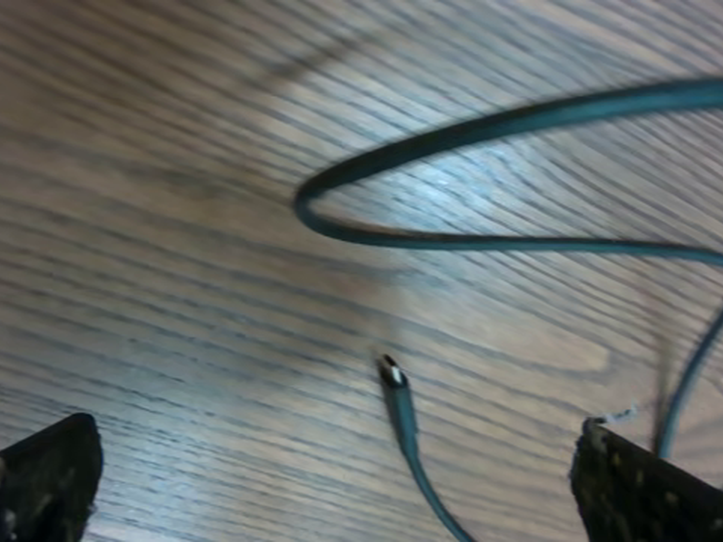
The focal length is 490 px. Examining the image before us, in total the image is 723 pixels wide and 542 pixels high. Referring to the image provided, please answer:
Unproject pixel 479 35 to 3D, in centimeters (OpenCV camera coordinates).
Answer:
(3.4, -6.8, 14.3)

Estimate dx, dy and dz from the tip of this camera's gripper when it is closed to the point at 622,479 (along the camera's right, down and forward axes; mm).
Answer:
(47, 0, -14)

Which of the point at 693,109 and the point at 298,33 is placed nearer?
the point at 298,33

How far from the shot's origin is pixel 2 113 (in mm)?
125

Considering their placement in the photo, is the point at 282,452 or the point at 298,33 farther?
the point at 282,452

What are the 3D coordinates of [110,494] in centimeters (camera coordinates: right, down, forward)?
(-8.5, 7.6, 16.2)

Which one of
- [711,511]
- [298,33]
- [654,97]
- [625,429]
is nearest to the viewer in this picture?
[711,511]

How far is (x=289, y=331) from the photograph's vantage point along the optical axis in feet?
0.519

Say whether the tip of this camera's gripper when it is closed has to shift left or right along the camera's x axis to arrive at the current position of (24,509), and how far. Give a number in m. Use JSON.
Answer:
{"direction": "left", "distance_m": 0.047}

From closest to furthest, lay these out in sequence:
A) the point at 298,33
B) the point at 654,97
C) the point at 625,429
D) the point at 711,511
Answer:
the point at 711,511, the point at 298,33, the point at 654,97, the point at 625,429

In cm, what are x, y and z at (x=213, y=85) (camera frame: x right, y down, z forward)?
(-4.1, -5.1, 13.3)

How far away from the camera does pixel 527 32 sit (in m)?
0.145

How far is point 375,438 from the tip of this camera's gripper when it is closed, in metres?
0.086

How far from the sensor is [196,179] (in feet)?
0.456

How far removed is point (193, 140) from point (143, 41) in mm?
28

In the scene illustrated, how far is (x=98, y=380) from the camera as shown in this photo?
151mm

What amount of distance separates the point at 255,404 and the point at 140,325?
0.045 metres

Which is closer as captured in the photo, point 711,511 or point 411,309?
point 711,511

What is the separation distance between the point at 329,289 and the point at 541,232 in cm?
7.3

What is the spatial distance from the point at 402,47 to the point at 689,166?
0.107 m

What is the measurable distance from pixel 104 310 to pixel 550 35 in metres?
0.157

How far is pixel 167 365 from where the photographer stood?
0.503 feet

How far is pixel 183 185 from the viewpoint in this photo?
0.139 meters

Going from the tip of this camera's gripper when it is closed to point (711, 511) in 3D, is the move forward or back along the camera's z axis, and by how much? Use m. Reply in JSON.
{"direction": "back", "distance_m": 0.031}

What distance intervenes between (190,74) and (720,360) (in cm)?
21.7

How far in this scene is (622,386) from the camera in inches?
7.47

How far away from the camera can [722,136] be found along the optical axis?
6.57 inches
